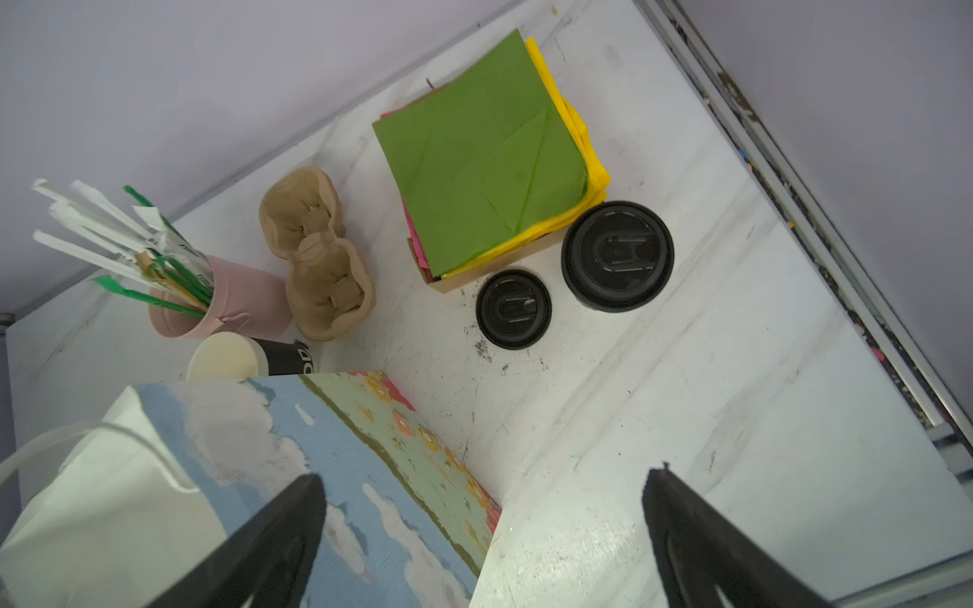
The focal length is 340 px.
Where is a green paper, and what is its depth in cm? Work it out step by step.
Pixel: (484, 159)
Endpoints: (401, 192), (557, 112)
Span in pixels = sqrt((557 - 401)^2 + (192 - 112)^2) = 175 px
Actual span: about 19.7 cm
Distance = focal length * actual span / span in pixels = 340 * 19.7 / 175 = 38.3 cm
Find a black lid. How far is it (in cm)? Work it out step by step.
Pixel: (616, 252)
Endpoints: (617, 201), (617, 311)
Span in pixels = 311 - 201 = 110 px
Actual span: about 8.6 cm
Distance = focal length * actual span / span in pixels = 340 * 8.6 / 110 = 26.6 cm
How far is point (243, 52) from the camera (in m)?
0.41
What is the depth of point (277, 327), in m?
0.46
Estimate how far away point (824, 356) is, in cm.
33.7
